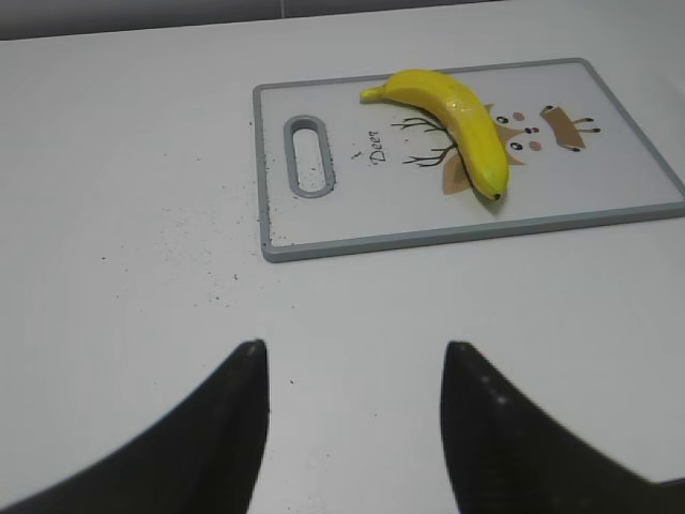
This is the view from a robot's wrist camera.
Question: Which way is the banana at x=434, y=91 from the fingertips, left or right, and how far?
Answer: 3.0 inches to the right

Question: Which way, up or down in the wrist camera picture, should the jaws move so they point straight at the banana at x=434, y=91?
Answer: up

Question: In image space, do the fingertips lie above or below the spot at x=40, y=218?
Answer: below

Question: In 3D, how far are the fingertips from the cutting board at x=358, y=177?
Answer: approximately 14.0 inches

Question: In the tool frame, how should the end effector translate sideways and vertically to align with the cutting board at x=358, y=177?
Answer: 0.3 inches to the right, then 1.4 inches down

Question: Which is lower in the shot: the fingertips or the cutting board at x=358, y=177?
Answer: the fingertips

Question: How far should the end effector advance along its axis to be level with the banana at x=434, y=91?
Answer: approximately 15.9 inches

